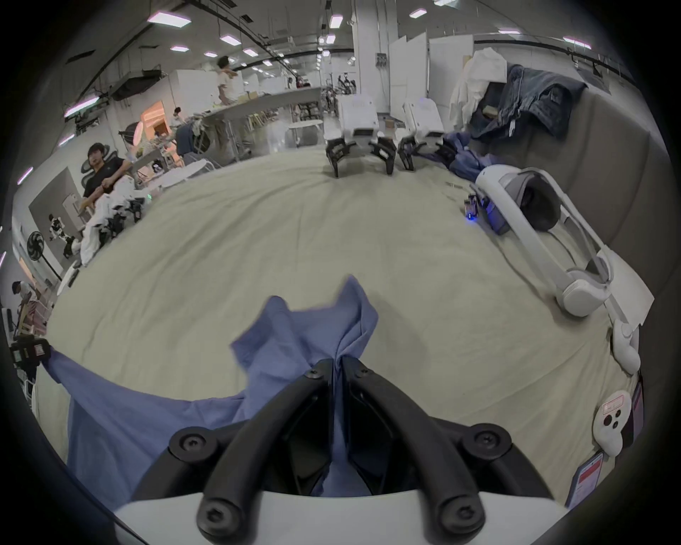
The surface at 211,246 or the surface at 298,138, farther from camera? The surface at 298,138.
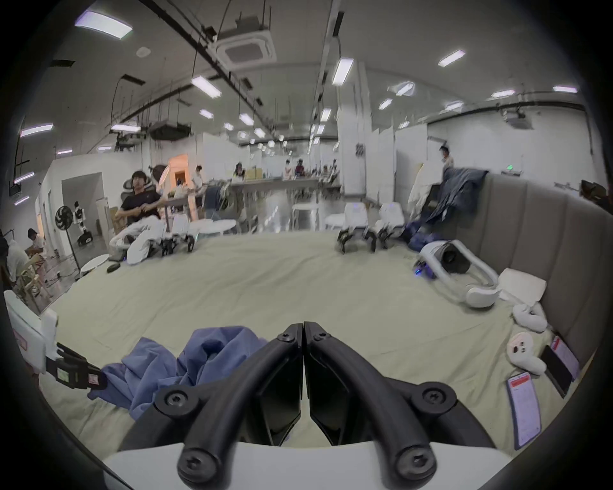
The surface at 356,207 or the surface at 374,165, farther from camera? The surface at 374,165.
